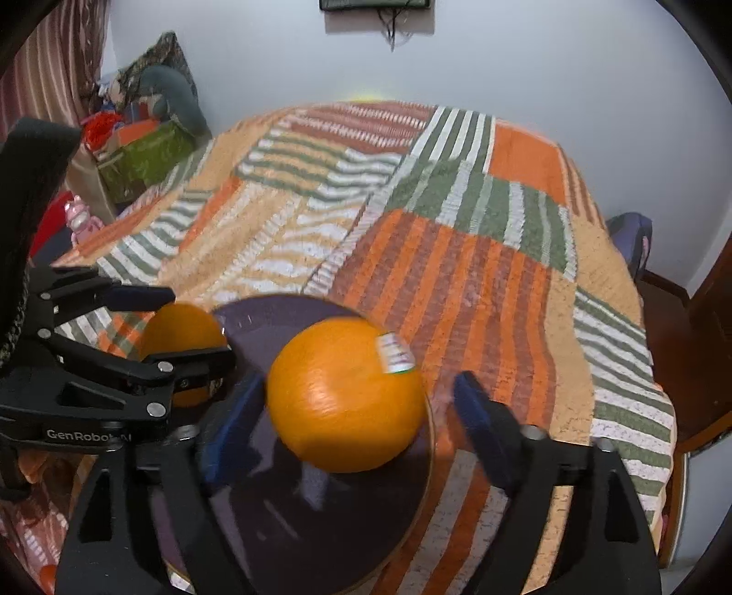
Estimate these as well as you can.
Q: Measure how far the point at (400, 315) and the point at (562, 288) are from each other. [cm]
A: About 16 cm.
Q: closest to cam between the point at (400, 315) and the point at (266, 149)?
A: The point at (400, 315).
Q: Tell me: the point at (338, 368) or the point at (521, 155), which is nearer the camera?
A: The point at (338, 368).
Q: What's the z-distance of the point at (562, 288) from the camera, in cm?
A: About 21 cm.
